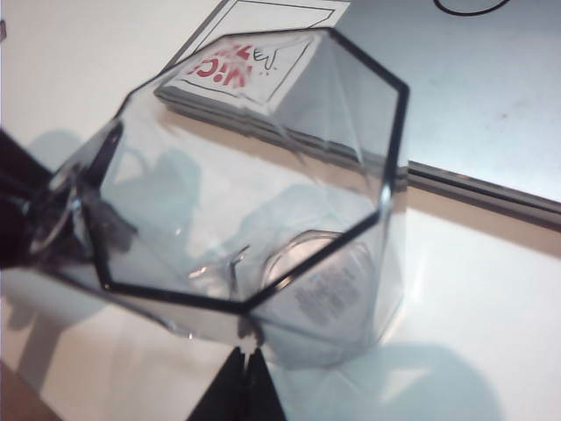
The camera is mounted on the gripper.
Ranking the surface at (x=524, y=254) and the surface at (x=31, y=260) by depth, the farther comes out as the surface at (x=524, y=254).
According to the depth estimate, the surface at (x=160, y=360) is 180 mm from the camera.
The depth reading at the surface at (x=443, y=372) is 147 mm.
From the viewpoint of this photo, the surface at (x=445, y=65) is 193 mm away.
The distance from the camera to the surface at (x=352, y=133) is 191 mm.
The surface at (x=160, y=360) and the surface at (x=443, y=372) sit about 119 mm from each other.
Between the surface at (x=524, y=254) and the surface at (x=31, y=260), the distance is 181 mm.
